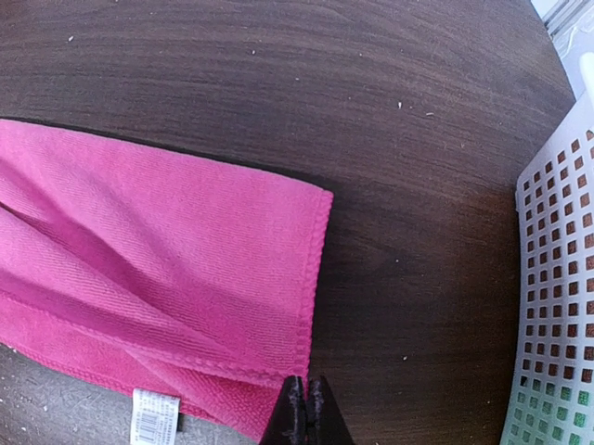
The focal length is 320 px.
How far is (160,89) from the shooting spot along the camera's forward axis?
17.7 cm

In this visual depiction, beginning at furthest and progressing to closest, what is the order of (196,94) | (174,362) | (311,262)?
(196,94)
(311,262)
(174,362)

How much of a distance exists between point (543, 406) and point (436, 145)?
0.576 ft

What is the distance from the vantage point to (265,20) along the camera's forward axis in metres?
0.204

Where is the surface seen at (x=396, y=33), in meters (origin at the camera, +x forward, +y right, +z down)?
(0.221, 0.079, -0.155)

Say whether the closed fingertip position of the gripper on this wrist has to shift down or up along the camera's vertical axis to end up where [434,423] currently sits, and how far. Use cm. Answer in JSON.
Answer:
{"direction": "down", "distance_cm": 6.5}

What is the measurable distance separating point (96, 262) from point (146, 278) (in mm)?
31

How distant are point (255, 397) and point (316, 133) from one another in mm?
146

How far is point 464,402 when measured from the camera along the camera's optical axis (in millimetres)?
153

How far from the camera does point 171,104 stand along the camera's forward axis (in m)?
0.175

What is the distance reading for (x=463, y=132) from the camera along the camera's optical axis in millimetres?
203

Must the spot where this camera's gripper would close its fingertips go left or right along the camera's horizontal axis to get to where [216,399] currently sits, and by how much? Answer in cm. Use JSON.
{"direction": "left", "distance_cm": 3.9}

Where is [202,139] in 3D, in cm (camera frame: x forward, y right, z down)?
(17.2, -5.7, -4.7)

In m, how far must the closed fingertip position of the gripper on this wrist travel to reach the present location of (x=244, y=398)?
0.046

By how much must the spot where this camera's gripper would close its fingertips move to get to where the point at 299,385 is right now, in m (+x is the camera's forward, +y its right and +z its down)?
(-0.009, -0.002, -0.007)

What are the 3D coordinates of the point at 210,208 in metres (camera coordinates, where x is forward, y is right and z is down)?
(0.153, -0.046, -0.006)

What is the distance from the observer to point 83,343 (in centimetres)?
12.6

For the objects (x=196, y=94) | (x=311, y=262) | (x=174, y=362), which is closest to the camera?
(x=174, y=362)

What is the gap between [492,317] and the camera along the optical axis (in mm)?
170

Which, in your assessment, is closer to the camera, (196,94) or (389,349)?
(389,349)

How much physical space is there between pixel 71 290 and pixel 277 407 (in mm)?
124

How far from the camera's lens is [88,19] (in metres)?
0.187

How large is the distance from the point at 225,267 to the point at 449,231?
0.133 metres

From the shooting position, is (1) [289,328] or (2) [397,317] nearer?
(1) [289,328]

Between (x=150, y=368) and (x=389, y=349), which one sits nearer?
(x=150, y=368)

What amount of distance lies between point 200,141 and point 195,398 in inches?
5.36

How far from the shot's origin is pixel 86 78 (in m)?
0.172
